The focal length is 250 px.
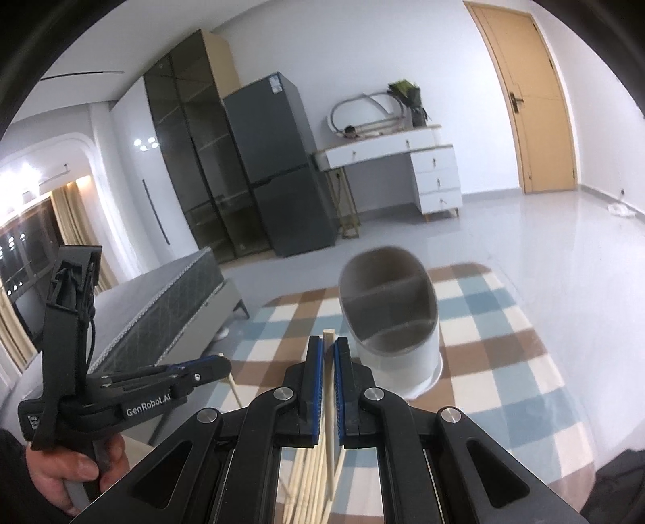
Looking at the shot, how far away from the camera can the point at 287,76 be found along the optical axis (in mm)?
1666

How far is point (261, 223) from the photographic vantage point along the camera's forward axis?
1.97 meters

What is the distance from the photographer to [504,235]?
1.28 meters

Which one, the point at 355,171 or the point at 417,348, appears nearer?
the point at 417,348

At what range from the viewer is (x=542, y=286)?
80.4 centimetres

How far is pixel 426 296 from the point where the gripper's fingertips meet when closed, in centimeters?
20.4

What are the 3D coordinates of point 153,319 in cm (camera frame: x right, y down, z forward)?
(-64.5, 14.6, 74.3)

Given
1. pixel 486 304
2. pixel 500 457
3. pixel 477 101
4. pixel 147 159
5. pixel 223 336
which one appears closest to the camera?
pixel 500 457

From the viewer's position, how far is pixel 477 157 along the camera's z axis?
70.58 inches

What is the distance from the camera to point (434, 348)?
0.881 ft

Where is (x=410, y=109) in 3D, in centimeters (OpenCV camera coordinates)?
(67.2, -140.1, 161.3)

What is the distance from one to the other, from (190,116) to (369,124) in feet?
5.06

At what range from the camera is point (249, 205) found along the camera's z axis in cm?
190.4

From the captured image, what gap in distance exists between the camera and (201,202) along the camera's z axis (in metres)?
1.94

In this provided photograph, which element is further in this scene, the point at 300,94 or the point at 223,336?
the point at 300,94

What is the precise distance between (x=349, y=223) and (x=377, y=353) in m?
2.07

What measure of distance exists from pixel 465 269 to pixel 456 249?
92.3 cm

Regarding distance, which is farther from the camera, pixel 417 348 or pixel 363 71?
pixel 363 71

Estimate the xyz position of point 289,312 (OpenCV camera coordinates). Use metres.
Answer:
(-0.094, 0.078, 0.590)

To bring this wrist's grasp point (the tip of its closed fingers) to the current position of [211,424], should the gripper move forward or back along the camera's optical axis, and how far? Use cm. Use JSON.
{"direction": "back", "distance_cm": 7.2}

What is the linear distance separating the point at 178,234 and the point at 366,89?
223.0cm

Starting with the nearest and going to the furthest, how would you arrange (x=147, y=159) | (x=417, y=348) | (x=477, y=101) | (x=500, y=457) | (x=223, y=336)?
(x=500, y=457)
(x=417, y=348)
(x=223, y=336)
(x=477, y=101)
(x=147, y=159)

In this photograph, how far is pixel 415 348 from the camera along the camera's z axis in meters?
0.25

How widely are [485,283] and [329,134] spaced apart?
1.99 metres

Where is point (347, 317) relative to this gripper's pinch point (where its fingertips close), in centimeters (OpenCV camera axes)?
(2.0, 0.7, 15.8)

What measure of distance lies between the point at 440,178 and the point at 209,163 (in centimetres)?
182.7

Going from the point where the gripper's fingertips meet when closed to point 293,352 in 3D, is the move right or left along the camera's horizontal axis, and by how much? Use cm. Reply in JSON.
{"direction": "left", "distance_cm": 6.9}
